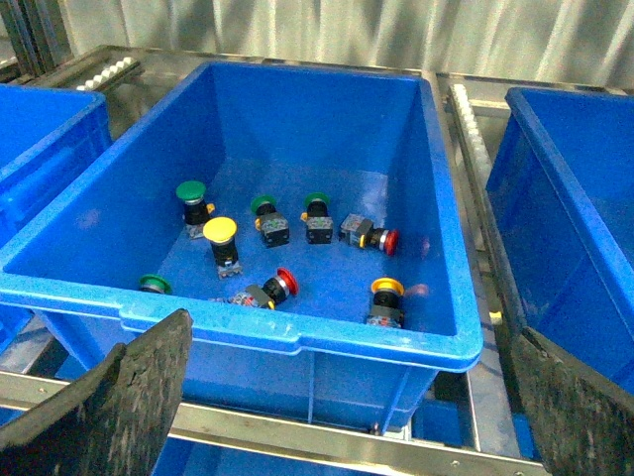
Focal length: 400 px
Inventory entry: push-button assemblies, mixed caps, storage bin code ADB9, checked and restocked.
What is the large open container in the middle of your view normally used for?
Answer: It is normally used for storing and carrying loose items.
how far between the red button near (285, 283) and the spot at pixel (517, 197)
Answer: I'd say 33.0 centimetres.
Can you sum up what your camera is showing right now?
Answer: I see an open blue bin on a frame, holding several small dark parts with green, yellow, red and orange caps, with other blue bins on either side.
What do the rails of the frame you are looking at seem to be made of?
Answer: The rails seem to be made of metal.
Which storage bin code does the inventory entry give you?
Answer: ADB9
